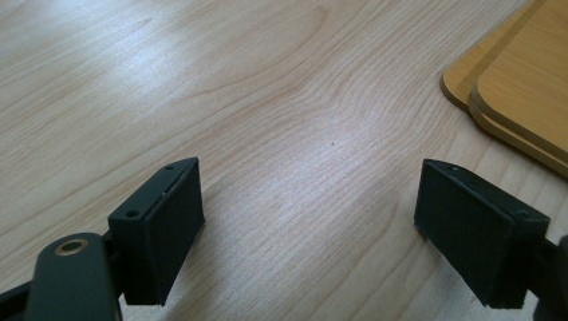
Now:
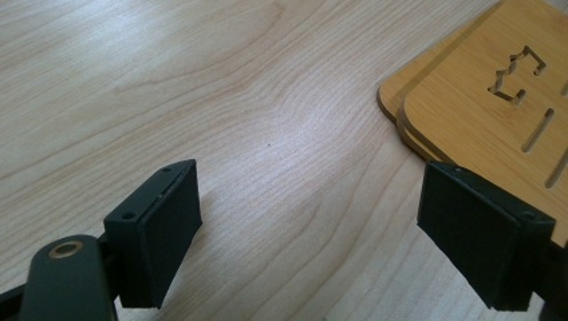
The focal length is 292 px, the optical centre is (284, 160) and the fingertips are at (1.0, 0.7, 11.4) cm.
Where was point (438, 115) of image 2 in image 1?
[520, 96]
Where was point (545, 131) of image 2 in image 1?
out of view
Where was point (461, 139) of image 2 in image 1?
[554, 119]
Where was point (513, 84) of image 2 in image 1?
out of view
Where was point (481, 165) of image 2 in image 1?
out of view
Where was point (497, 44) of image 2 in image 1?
out of view
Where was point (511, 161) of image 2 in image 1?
out of view
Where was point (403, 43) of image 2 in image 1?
[459, 31]
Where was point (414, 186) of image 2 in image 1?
[503, 176]
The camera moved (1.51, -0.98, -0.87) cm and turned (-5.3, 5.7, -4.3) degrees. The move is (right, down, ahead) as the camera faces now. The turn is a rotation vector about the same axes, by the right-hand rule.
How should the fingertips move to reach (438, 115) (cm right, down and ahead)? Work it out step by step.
Same point in image 1: (520, 96)
Lens distortion: small
With the camera's turn undone = (520, 96) rotated by (5.3, -5.7, 4.3) degrees = (484, 89)
Shift in x = 484 − 438 = 46 px
Pixels from centre = 484 − 284 = 200 px
Depth = (focal length × move right − pixels from centre × move ahead) ÷ shift = (292 × 1.51 − 200 × (-0.87)) ÷ 46 = (440.92 − (-174)) ÷ 46 = 614.92 ÷ 46 = 13.4 cm
Right of the camera = (x − centre x) × depth ÷ focal length = (438 − 284) × 13.4 ÷ 292 = 7.1 cm
Down from the camera = (y − centre y) × depth ÷ focal length = (115 − 160) × 13.4 ÷ 292 = -2.1 cm
From the fingertips = (right, down, depth) − fingertips = (7.1, -2.1, 13.4) − (1.0, 0.7, 11.4) = (6.1, -2.8, 2.0) cm
Between the fingers? no
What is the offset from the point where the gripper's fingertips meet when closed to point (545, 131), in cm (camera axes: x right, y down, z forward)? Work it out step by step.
Same point in image 1: out of view, so can't triangulate
Depth by eye ≈ 13.9 cm
Right of the camera ≈ 12.6 cm
Down from the camera ≈ -1.4 cm
From the fingertips = (right, down, depth) − fingertips = (12.6, -1.4, 13.9) − (1.0, 0.7, 11.4) = (11.6, -2.1, 2.5) cm
Between the fingers? no
